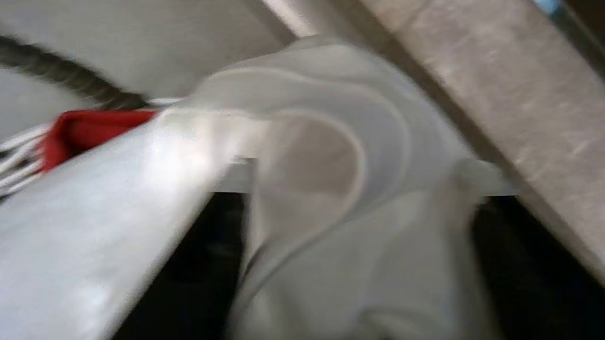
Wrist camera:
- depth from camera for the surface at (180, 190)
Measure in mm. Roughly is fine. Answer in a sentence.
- Measured from the camera, the surface at (180, 190) is 119mm away.
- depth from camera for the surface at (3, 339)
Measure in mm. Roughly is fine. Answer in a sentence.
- Measured from the camera, the surface at (3, 339) is 113mm away.
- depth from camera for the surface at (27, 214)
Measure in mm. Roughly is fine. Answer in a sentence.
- Measured from the camera, the surface at (27, 214) is 127mm away.
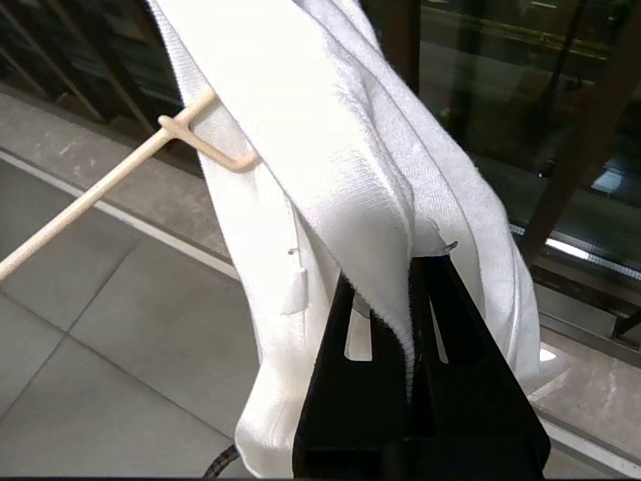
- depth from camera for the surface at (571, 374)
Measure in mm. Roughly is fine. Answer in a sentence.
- Measured from the camera, the surface at (571, 374) is 464mm away.
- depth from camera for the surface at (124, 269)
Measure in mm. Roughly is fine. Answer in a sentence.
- Measured from the camera, the surface at (124, 269) is 966mm away.
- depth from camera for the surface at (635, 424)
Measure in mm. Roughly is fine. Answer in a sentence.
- Measured from the camera, the surface at (635, 424) is 432mm away.
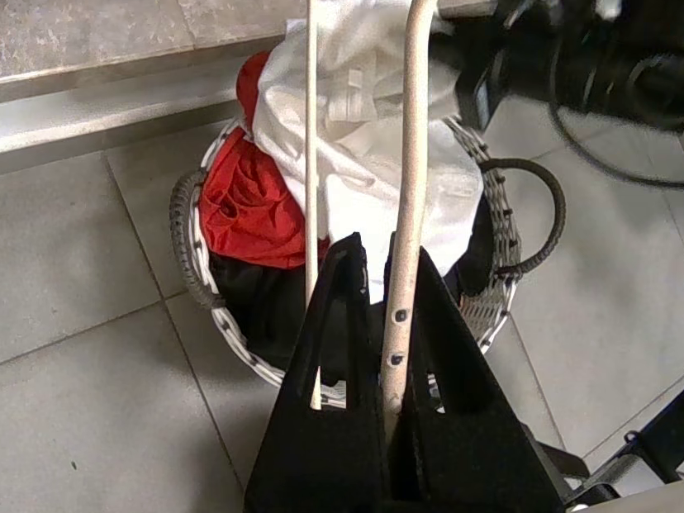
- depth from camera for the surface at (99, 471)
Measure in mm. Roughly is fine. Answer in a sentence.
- Measured from the camera, the surface at (99, 471) is 700mm away.
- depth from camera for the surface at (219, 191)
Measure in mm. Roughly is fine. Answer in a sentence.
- Measured from the camera, the surface at (219, 191) is 493mm away.
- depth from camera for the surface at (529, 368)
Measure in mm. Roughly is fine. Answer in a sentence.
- Measured from the camera, the surface at (529, 368) is 1048mm away.
